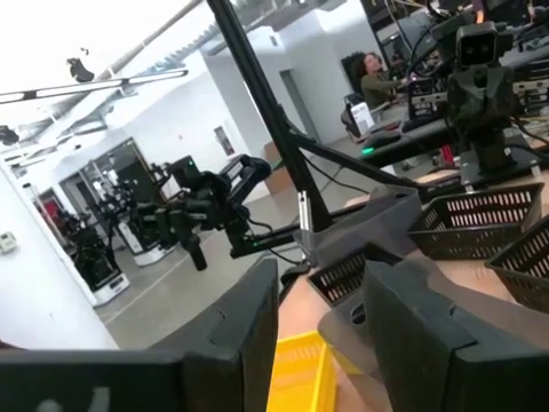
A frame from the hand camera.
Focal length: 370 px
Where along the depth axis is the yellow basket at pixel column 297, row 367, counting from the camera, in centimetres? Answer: ~39.9 centimetres.
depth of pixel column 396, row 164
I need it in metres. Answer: ~1.106 metres.
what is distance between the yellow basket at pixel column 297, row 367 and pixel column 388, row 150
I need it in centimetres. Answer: ~80.6 centimetres.
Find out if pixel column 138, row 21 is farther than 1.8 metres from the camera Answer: Yep.
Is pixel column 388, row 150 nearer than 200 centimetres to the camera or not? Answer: Yep.
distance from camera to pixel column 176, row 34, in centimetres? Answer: ~490.9 centimetres.
